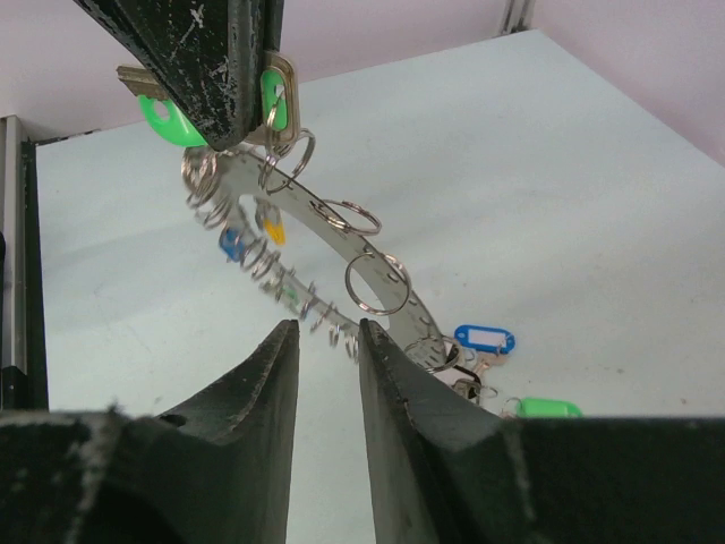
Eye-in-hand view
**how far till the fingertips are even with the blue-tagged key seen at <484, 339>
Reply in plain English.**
Measured along the approach axis, the fingertips are short of the blue-tagged key seen at <484, 339> by 131 mm.

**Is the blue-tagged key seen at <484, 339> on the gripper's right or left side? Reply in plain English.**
Relative to the end effector, the blue-tagged key seen at <484, 339> falls on the right.

